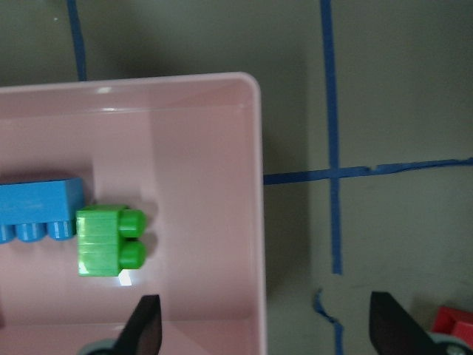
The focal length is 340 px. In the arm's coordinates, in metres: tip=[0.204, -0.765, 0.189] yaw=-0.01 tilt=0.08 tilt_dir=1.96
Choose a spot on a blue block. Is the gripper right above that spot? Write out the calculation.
Blue block: pixel (38, 208)
Where the gripper would land: (258, 252)
Gap right in the image ≈ -0.199 m
Gap up in the image ≈ 0.027 m
Image right, in the arm's axes = (cos(yaw), sin(yaw)) = (cos(-0.01), sin(-0.01)) = (1.000, -0.010)
Image up, in the arm's axes = (-sin(yaw), cos(yaw)) = (0.010, 1.000)
Move = gap right × image right + gap up × image up = -0.199 × (1.000, -0.010) + 0.027 × (0.010, 1.000) = (-0.199, 0.029) m
Target = tip + move = (0.204, -0.765) + (-0.199, 0.029) = (0.005, -0.736) m
Distance to move = √((-0.199)² + 0.029²) = 0.201 m
Lined up (within 0.02 m)? 0.201 ≥ 0.02, so no
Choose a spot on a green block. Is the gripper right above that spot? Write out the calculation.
Green block: pixel (109, 228)
Where the gripper would land: (258, 252)
Gap right in the image ≈ -0.136 m
Gap up in the image ≈ 0.008 m
Image right, in the arm's axes = (cos(yaw), sin(yaw)) = (cos(-0.01), sin(-0.01)) = (1.000, -0.010)
Image up, in the arm's axes = (-sin(yaw), cos(yaw)) = (0.010, 1.000)
Move = gap right × image right + gap up × image up = -0.136 × (1.000, -0.010) + 0.008 × (0.010, 1.000) = (-0.136, 0.009) m
Target = tip + move = (0.204, -0.765) + (-0.136, 0.009) = (0.068, -0.756) m
Distance to move = √((-0.136)² + 0.009²) = 0.136 m
Lined up (within 0.02 m)? 0.136 ≥ 0.02, so no
